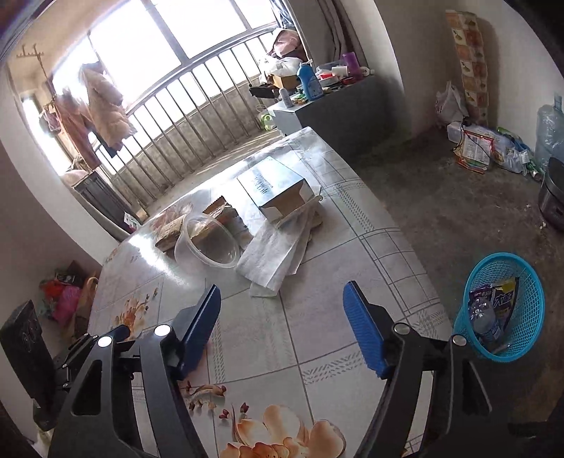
Estimate how far the surface at (x=429, y=163) lies from the surface at (x=180, y=96) in the physical scene. I need it in inches. Answer in a sentence.
=> Between the surface at (x=180, y=96) and the surface at (x=429, y=163), the distance is 87.3 inches.
Depth-wise, which is further back, the surface at (x=316, y=341) or the surface at (x=180, y=96)? Answer in a sentence.
=> Of the surface at (x=316, y=341) and the surface at (x=180, y=96), the one with the larger depth is the surface at (x=180, y=96).
Estimate the real-world distance between the surface at (x=400, y=160) and the surface at (x=248, y=330). I need it in inches. Answer in a sentence.
=> The distance from the surface at (x=400, y=160) to the surface at (x=248, y=330) is 44.0 inches.
Checking: how far is the surface at (x=429, y=163) from my camera right now? I need it in inches. Answer in a sentence.
=> The z-distance from the camera to the surface at (x=429, y=163) is 33.9 inches.
